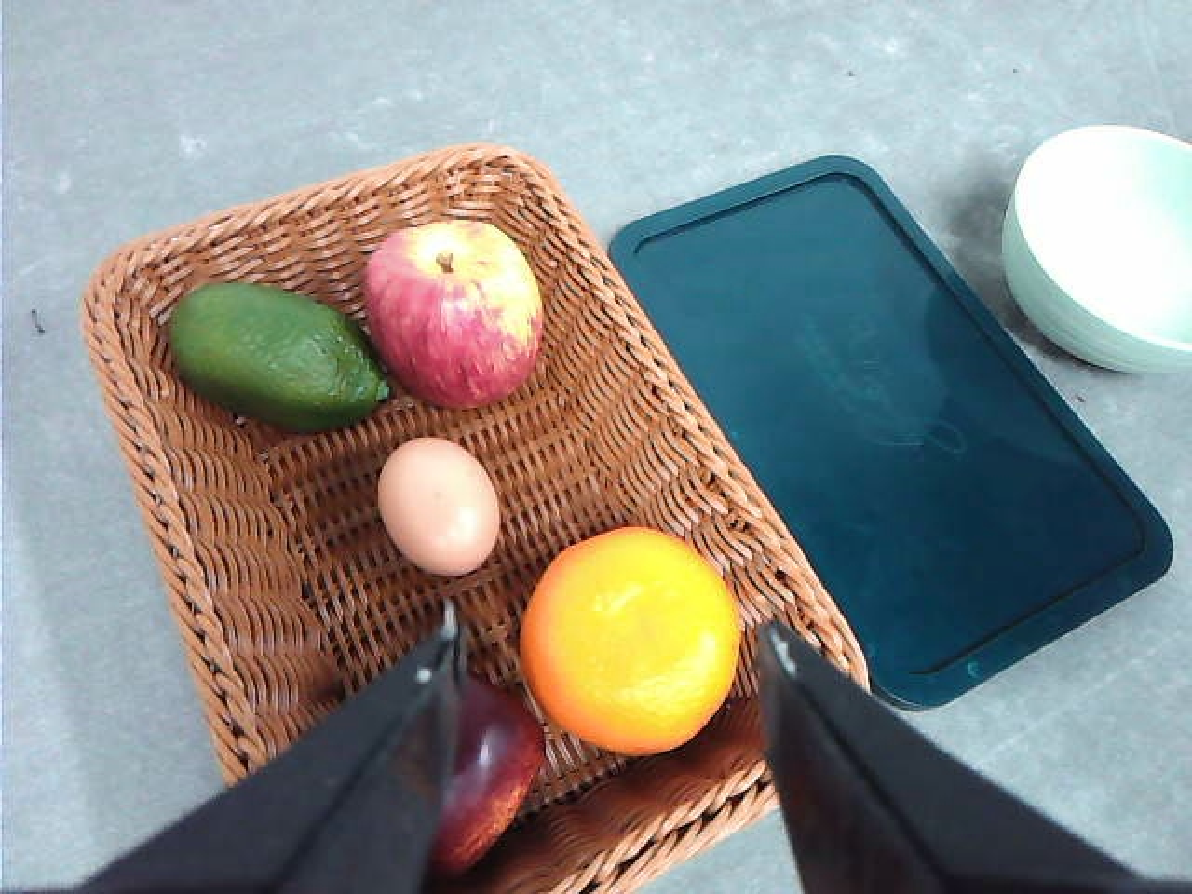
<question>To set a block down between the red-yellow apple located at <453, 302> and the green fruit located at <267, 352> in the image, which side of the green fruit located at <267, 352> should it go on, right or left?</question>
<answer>right</answer>
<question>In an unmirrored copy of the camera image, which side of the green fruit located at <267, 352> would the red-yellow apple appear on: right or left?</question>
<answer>right</answer>
